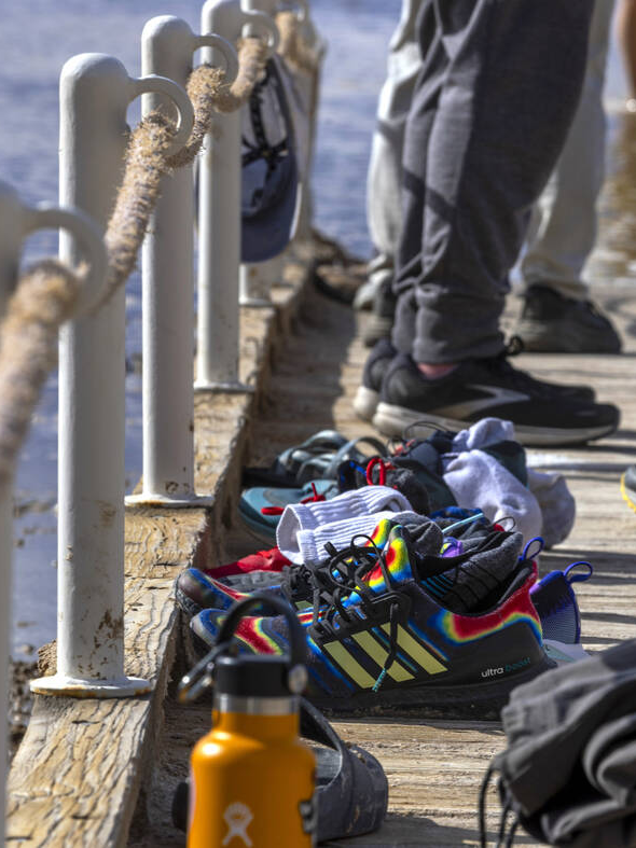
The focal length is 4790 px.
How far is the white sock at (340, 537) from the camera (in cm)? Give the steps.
Edges: (279, 551), (417, 515)
Real span across the view ≈ 15.8 cm
Span in pixels = √((417 - 279)² + (551 - 515)²) = 143 px
Distance from the camera = focal length × real span / span in pixels = 4790 × 15.8 / 143 = 529.2 cm
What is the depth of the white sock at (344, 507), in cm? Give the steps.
Edges: (277, 524), (406, 498)
Real span across the view ≈ 14.9 cm
Span in pixels = √((406 - 277)² + (524 - 498)²) = 132 px
Distance from the camera = focal length × real span / span in pixels = 4790 × 14.9 / 132 = 540.7 cm
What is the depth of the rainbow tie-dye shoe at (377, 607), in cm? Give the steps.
Edges: (235, 629), (543, 636)
Real span across the view ≈ 33.2 cm
Span in pixels = √((543 - 235)² + (636 - 629)²) = 308 px
Distance from the camera = focal length × real span / span in pixels = 4790 × 33.2 / 308 = 516.3 cm
